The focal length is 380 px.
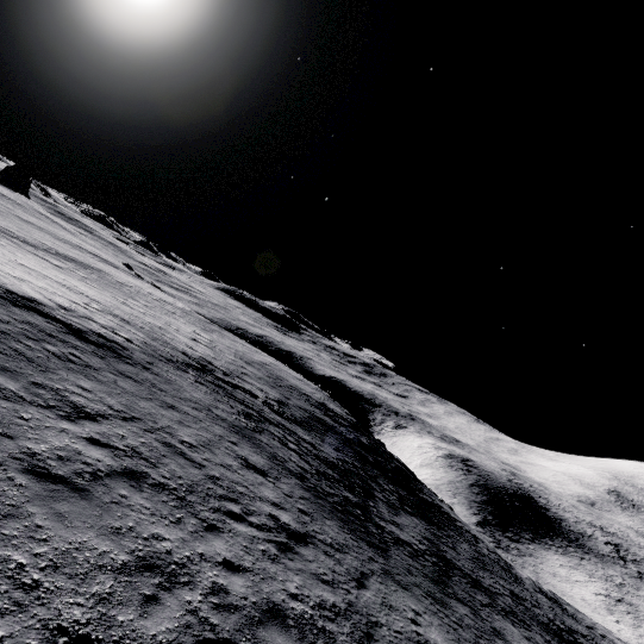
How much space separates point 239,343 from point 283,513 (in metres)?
27.9

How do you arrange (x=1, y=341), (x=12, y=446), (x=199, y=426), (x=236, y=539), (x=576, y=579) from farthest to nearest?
(x=576, y=579), (x=199, y=426), (x=1, y=341), (x=236, y=539), (x=12, y=446)

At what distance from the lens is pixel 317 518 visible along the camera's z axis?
42.1 ft

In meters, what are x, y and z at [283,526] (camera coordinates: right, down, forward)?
(-1.12, 5.98, 10.67)

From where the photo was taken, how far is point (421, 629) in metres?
11.0

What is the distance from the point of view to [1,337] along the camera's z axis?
10123 mm

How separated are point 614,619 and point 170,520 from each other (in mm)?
74813

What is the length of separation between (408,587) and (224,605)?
30.3 feet

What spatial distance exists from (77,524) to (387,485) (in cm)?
2136

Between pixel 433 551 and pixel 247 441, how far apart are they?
11.9 m

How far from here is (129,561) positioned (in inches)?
234

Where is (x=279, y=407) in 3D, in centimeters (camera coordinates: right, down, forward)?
(-270, 541, 2313)

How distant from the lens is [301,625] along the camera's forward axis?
24.3 feet

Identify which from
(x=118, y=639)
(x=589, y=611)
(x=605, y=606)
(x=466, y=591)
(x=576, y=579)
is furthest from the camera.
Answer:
(x=576, y=579)

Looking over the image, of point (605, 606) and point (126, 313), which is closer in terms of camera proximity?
point (126, 313)

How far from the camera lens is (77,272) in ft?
87.8

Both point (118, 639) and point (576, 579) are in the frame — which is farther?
point (576, 579)

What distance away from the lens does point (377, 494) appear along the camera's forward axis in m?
21.1

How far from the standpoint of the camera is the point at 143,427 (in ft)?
34.3

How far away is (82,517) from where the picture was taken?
614 centimetres

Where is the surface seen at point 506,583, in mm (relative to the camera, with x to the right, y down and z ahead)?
(11405, 16417, 23612)

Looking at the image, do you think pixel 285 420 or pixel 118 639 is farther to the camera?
pixel 285 420

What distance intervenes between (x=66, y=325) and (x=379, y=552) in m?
14.7
